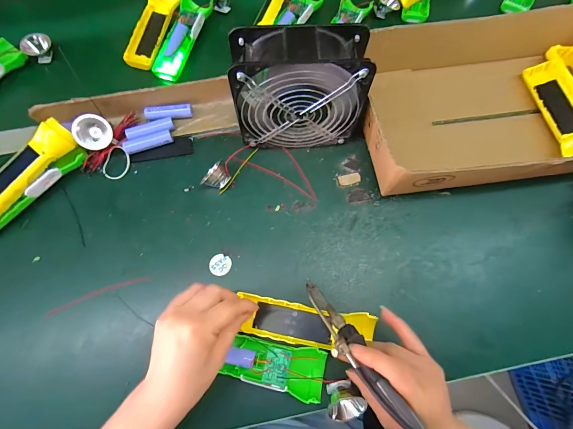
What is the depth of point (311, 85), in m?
0.327
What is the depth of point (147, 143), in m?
0.408
